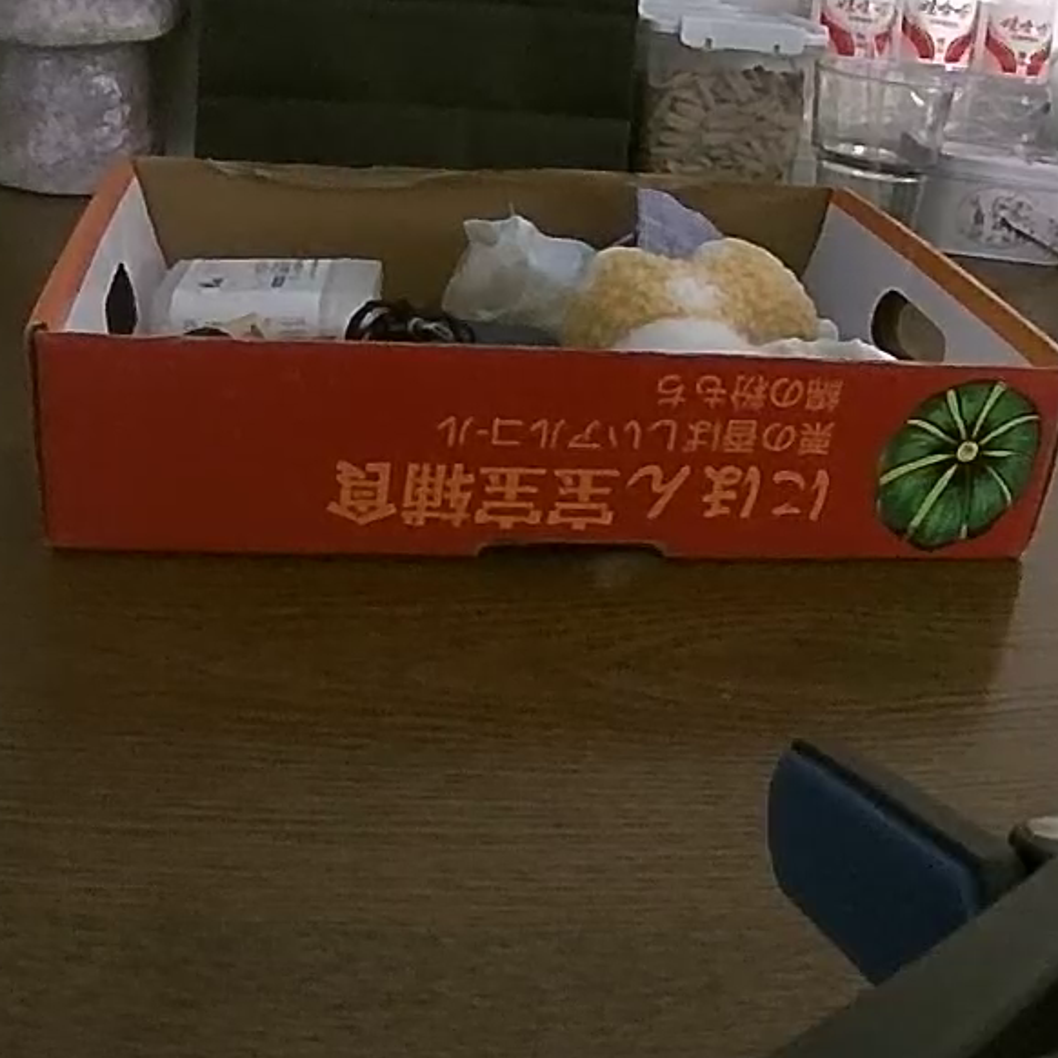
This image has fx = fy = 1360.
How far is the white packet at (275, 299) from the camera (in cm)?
51.6
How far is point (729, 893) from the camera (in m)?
0.281
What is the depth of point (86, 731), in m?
0.332
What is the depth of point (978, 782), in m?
0.314
